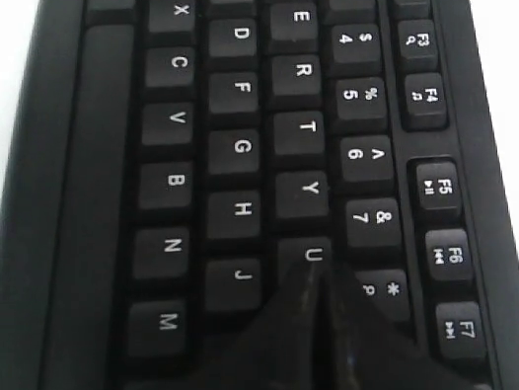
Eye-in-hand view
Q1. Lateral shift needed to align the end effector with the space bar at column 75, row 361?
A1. 6.1 centimeters left

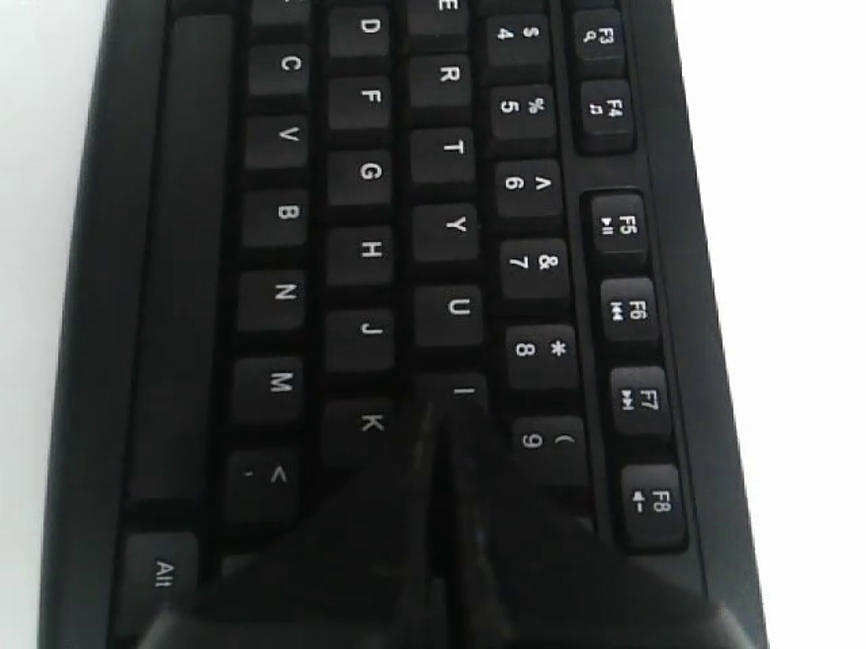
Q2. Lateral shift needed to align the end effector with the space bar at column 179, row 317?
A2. 5.6 centimeters left

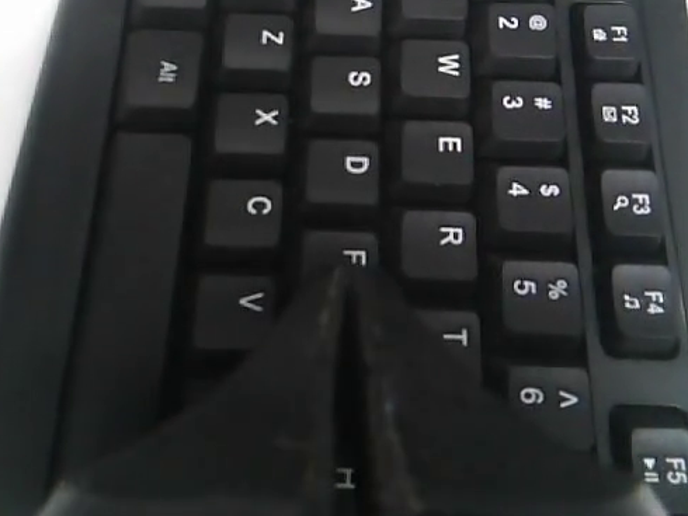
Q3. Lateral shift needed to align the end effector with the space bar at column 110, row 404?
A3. 4.2 centimeters left

